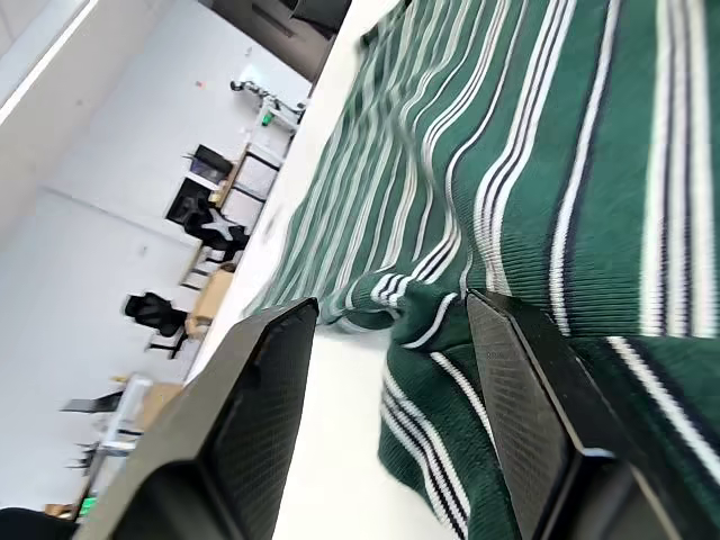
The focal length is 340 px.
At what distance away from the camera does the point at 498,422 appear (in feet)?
0.253

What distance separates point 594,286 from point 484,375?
0.108 ft

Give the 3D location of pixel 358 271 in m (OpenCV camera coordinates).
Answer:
(-0.009, -0.010, 0.205)

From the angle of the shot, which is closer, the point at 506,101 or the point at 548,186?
the point at 548,186

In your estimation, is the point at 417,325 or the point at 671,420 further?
the point at 417,325

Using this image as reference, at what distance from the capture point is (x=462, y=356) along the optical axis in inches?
4.08

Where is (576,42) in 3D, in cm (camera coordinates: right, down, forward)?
(6.8, -8.3, 11.4)

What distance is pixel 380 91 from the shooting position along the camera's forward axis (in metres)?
0.313

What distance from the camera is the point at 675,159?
0.079 m

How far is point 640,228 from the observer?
78mm

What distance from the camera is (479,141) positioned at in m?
0.135

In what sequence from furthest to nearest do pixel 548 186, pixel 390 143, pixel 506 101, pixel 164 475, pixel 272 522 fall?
pixel 390 143
pixel 506 101
pixel 548 186
pixel 272 522
pixel 164 475

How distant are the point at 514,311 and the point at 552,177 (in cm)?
4.8

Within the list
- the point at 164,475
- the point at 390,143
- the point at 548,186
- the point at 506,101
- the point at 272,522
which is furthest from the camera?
the point at 390,143

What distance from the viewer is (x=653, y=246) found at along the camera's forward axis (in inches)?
2.95

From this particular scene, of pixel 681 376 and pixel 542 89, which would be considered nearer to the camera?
pixel 681 376

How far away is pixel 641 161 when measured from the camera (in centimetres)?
8.3

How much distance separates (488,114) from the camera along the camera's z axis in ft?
0.461

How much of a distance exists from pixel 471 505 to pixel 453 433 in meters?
0.018

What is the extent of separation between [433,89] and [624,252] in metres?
0.169

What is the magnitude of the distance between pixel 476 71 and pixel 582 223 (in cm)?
12.3

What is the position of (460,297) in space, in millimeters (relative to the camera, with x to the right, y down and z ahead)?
(29, 3, 115)

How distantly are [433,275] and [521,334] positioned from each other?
6.8 cm
